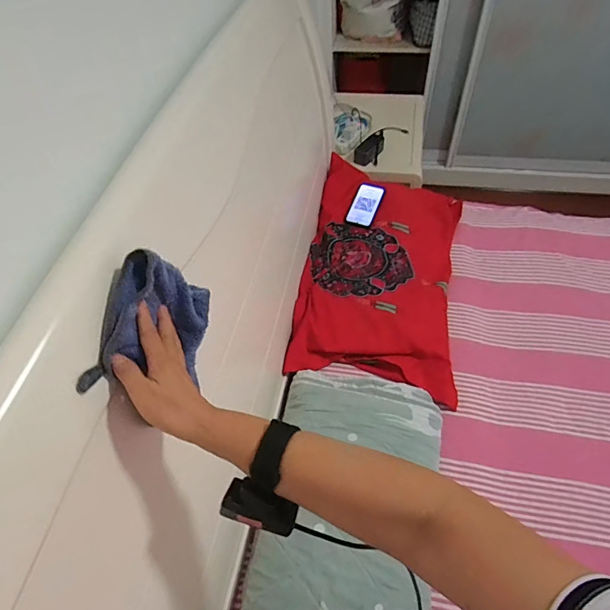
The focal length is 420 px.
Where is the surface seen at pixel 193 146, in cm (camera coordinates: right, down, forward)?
(-15.8, -22.1, 62.8)

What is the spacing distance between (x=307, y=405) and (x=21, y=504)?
55.7 centimetres

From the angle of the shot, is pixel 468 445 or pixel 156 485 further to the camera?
pixel 468 445

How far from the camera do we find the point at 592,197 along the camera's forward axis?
2.088m

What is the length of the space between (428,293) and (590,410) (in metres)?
0.450

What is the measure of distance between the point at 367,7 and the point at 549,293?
1522 mm

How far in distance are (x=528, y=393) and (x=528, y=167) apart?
6.656 ft

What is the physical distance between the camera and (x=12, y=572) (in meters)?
0.309

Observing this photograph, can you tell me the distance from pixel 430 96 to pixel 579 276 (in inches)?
52.01

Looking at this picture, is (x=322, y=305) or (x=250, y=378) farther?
(x=322, y=305)

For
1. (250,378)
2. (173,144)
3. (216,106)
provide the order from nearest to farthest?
(173,144)
(216,106)
(250,378)

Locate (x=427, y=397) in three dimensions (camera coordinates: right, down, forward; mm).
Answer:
(266, 205, 901)

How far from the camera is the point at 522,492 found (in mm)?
812

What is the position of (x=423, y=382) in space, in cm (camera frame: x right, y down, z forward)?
(27.1, 18.1, 95.1)

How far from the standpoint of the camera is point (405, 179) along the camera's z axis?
5.009 ft

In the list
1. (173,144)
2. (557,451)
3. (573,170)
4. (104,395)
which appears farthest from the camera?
(573,170)

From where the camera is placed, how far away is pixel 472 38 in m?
1.959

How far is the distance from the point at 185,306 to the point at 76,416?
0.167 m

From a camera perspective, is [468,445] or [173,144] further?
[468,445]

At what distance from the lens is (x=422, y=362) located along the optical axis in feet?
3.192

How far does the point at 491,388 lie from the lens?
95.6 centimetres

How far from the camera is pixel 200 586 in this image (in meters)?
0.557

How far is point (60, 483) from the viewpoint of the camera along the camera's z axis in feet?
1.157
